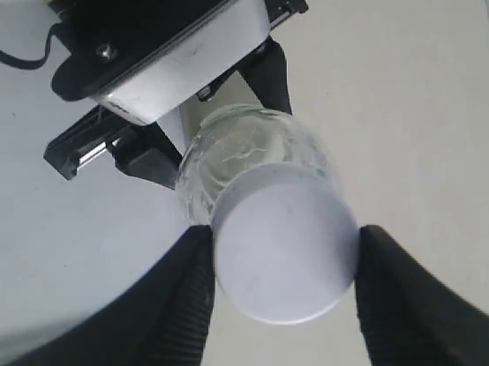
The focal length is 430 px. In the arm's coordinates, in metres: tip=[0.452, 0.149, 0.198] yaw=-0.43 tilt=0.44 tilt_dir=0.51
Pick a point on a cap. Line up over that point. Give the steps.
Cap: pixel (282, 243)
Spot straight below the gripper: (199, 180)
Gap right in the image ≈ -0.005 m (measured in the arm's xy plane; from this camera angle, the point appears right of the landing spot)
Gap up in the image ≈ 0.009 m (measured in the arm's xy plane; from this camera angle, the point appears below the landing spot)
Image right, in the arm's axes = (cos(yaw), sin(yaw)) = (cos(-0.43), sin(-0.43)) = (0.909, -0.417)
Image up, in the arm's axes = (-sin(yaw), cos(yaw)) = (0.417, 0.909)
Move = gap right × image right + gap up × image up = -0.005 × (0.909, -0.417) + 0.009 × (0.417, 0.909) = (-0.001, 0.010) m
Target = tip + move = (0.452, 0.149) + (-0.001, 0.010) = (0.451, 0.159) m
Length of the move = √((-0.001)² + 0.010²) = 0.010 m
Lined up before moving (within 0.02 m)? 0.010 < 0.02, so yes
